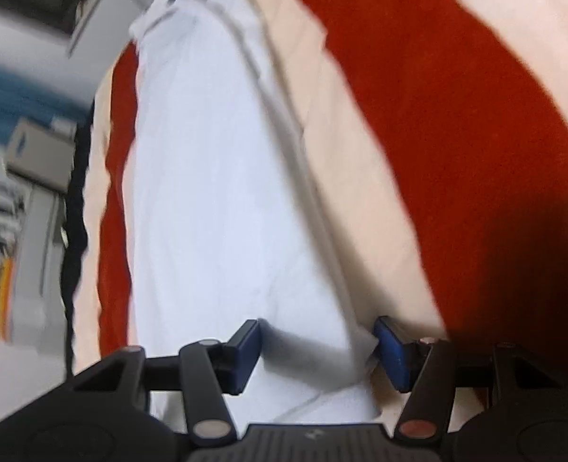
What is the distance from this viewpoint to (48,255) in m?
1.315

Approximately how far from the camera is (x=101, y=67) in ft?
5.827

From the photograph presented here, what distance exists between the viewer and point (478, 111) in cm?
12.9

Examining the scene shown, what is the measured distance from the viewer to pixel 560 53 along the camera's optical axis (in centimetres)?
10.4

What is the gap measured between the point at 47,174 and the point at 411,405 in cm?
177.7

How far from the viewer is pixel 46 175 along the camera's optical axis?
4.507 ft

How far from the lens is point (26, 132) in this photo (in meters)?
1.372

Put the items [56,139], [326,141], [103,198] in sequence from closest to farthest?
1. [326,141]
2. [103,198]
3. [56,139]

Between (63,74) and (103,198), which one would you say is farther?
(63,74)

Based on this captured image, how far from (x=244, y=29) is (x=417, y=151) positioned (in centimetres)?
21.8

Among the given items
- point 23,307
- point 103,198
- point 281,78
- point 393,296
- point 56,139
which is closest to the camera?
point 393,296

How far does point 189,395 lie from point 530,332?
10.9 centimetres

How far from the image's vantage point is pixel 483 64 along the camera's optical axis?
13.0 cm

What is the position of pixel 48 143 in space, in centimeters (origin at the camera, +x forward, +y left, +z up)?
(147.3, 121.3, 45.3)

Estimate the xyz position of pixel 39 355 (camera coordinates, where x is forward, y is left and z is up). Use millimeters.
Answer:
(1239, 1122, -535)

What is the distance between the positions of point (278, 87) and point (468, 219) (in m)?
0.156

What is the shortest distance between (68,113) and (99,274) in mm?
2130

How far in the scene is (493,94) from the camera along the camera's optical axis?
12.5 centimetres

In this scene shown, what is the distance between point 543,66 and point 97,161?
634 mm

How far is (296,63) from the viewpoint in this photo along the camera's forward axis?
0.740ft

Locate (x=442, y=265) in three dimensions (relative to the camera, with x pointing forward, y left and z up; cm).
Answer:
(12.8, -6.2, -1.3)

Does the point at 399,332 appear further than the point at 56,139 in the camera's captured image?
No

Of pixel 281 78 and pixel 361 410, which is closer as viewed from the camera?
pixel 361 410
